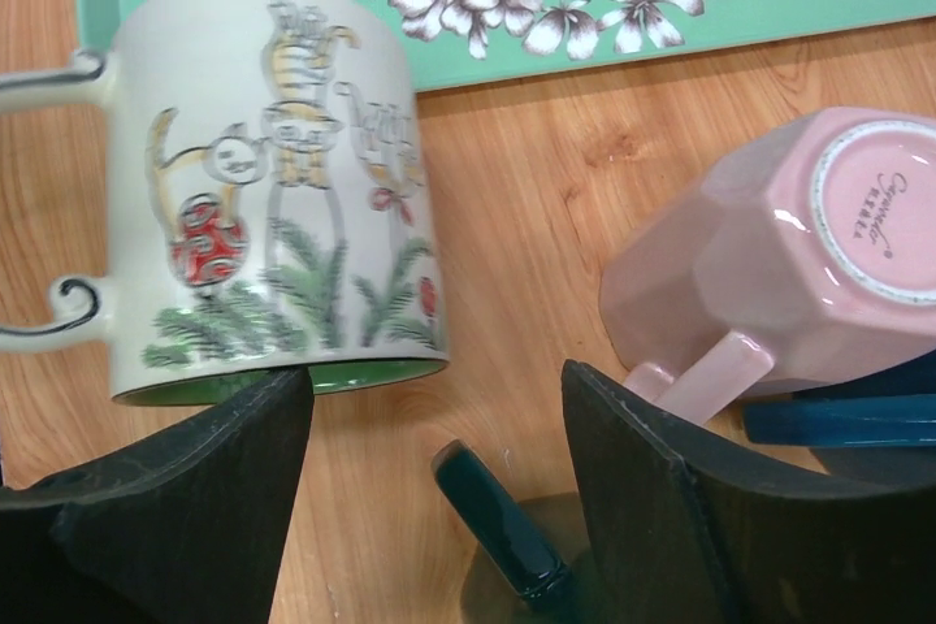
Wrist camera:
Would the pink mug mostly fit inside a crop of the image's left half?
no
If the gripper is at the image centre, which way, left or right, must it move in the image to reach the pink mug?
right
